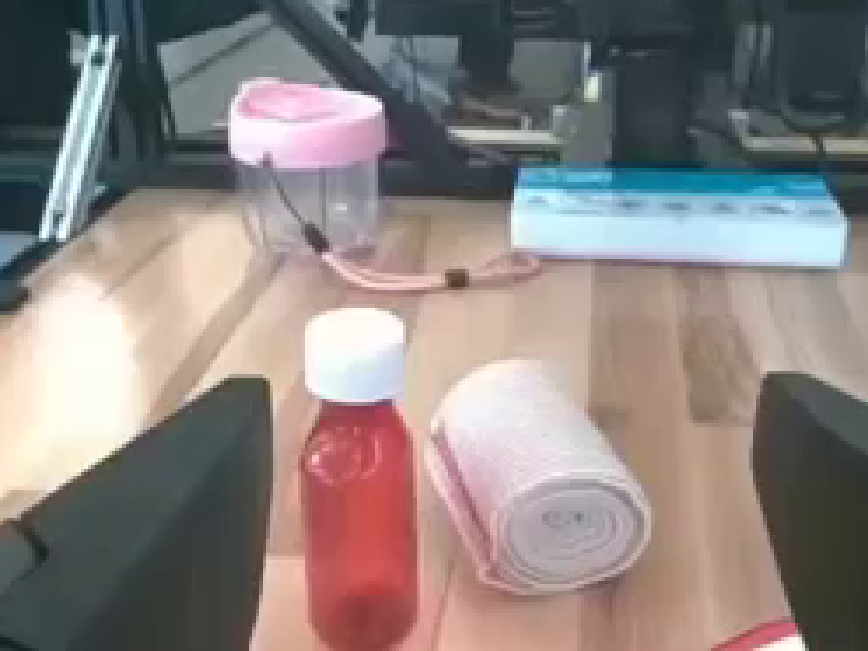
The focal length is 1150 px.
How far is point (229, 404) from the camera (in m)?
0.098
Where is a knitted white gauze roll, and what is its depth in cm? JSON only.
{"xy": [537, 491], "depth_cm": 36.6}
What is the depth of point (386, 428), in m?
0.337
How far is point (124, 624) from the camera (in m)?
0.067
